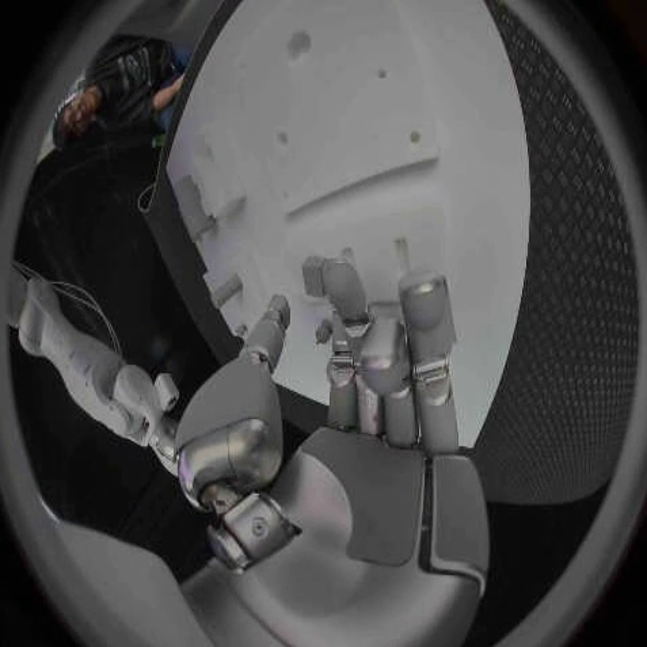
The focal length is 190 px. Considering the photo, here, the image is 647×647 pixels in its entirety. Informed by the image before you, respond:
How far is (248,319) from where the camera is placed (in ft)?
0.803

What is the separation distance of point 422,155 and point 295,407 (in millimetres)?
402

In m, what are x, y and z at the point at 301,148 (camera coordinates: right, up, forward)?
(-0.014, 0.089, 0.096)

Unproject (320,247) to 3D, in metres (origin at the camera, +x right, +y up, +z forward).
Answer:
(-0.002, 0.045, 0.130)

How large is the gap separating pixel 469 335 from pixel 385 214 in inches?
3.52

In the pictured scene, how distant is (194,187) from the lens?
15.8 centimetres

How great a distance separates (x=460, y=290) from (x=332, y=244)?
0.292 ft

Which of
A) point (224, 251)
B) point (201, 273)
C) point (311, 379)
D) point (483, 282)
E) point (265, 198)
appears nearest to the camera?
point (483, 282)

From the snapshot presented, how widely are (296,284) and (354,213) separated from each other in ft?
0.270

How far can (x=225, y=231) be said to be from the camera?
19.1 cm

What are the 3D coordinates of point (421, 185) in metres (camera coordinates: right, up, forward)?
(0.053, 0.061, 0.081)

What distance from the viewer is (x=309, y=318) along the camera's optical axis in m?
0.191

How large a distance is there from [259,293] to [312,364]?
0.099 metres

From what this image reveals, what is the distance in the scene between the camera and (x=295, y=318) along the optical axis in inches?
8.05

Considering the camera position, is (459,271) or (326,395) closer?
(459,271)

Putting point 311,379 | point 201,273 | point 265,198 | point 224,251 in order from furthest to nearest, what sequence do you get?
point 201,273
point 311,379
point 224,251
point 265,198

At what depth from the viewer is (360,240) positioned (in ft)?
0.364

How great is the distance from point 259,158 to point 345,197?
0.076 meters

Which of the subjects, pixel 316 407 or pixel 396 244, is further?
pixel 316 407

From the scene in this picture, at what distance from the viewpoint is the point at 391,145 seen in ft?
0.238

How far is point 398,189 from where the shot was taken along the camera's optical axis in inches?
3.50

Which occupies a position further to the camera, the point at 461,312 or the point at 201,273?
the point at 201,273

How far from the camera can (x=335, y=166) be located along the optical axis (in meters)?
0.093
